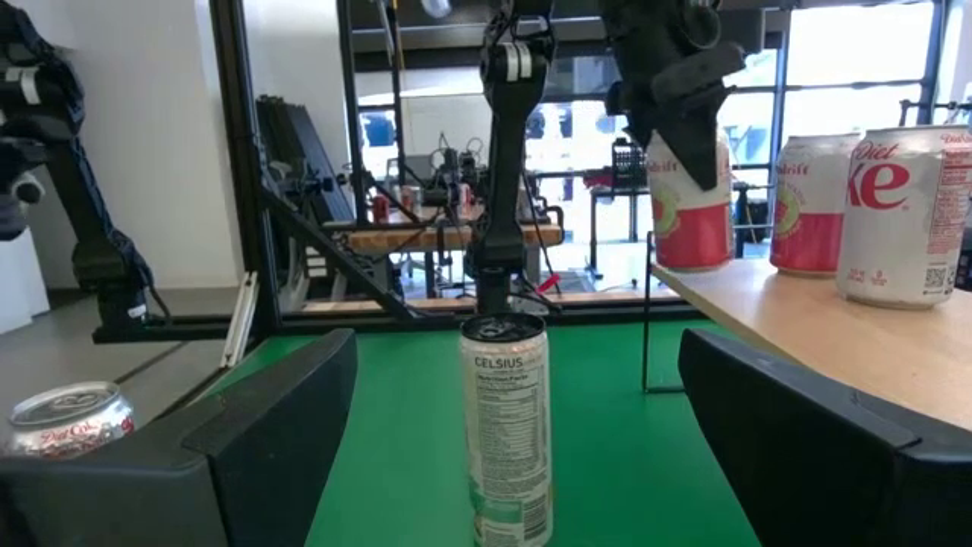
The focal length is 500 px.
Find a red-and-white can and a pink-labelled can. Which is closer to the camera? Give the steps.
Red-and-white can: at (908, 180), depth ≈ 32.2 cm
Pink-labelled can: at (690, 210), depth ≈ 42.0 cm
Comparison: 32.2 < 42.0
Answer: red-and-white can
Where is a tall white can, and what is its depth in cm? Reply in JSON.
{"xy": [504, 336], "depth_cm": 27.4}
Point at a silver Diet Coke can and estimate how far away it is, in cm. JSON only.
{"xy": [72, 418], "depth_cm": 30.5}
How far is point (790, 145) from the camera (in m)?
0.418
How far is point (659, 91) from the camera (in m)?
0.364
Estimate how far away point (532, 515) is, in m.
0.296
